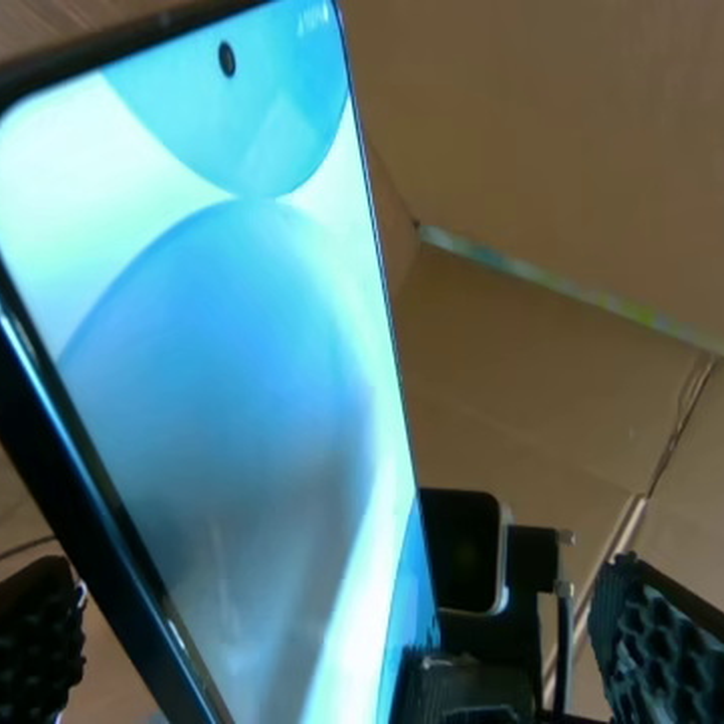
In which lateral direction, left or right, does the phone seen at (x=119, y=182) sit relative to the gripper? left
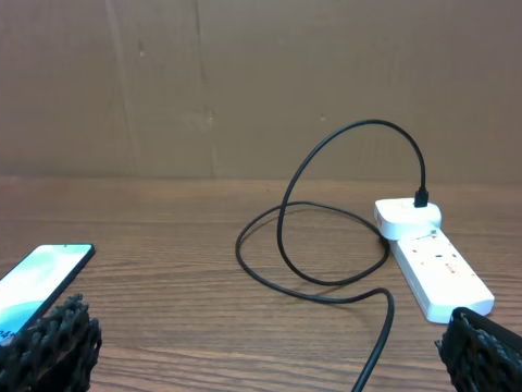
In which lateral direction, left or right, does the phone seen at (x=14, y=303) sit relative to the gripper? left
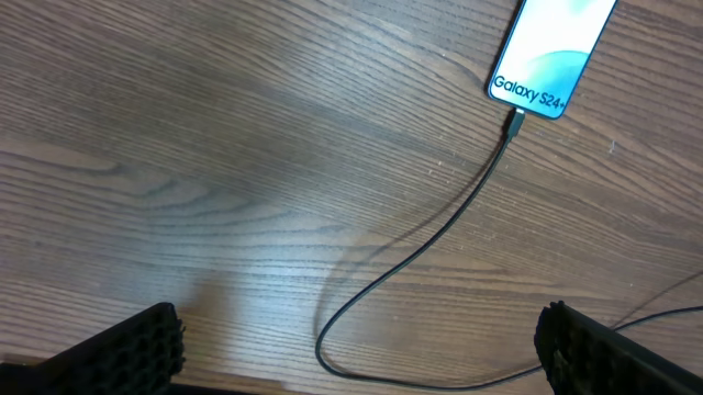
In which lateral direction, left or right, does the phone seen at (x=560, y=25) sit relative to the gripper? right
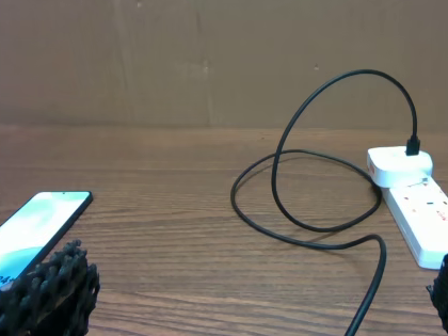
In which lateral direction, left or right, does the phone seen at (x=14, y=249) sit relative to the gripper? left
